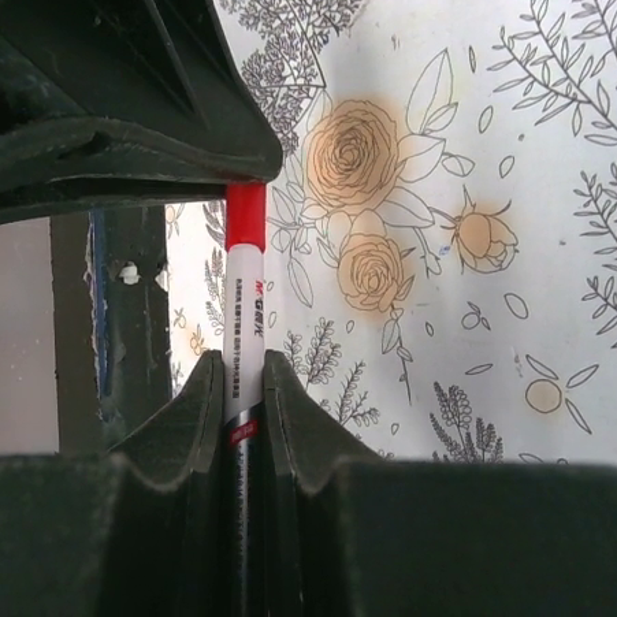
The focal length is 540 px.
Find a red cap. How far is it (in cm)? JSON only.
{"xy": [246, 199], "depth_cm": 14.7}
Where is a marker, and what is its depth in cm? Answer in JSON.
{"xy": [244, 349], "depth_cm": 12.8}
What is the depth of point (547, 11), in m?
0.142
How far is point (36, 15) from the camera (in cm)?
9.0
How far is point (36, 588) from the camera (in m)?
0.034
